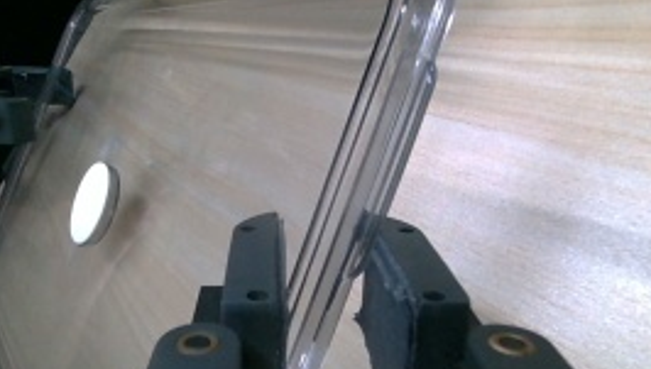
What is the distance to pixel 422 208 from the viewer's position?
0.399ft

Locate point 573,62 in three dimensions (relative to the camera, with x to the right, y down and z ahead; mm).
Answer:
(55, -27, 125)

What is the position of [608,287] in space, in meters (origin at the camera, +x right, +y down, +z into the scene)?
(0.051, 0.019, 0.100)

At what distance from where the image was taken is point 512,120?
129 millimetres

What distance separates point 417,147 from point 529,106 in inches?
1.05

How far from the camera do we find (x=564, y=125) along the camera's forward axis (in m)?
0.120

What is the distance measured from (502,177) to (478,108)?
21 millimetres

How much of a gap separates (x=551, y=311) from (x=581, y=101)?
1.82 inches

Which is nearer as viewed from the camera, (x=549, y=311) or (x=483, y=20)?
(x=549, y=311)

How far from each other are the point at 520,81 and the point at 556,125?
16 millimetres

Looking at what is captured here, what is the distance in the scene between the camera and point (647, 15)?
120 millimetres

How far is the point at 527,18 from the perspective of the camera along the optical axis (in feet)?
0.454

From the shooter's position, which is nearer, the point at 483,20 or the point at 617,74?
the point at 617,74

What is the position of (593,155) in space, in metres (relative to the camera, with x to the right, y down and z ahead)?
(0.054, -0.006, 0.113)

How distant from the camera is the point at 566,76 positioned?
0.125 meters

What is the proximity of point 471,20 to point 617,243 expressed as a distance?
0.219 feet

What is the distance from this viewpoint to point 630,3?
0.405 feet

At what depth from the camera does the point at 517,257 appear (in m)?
0.113

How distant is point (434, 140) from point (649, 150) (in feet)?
0.136

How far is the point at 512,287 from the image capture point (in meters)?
0.111
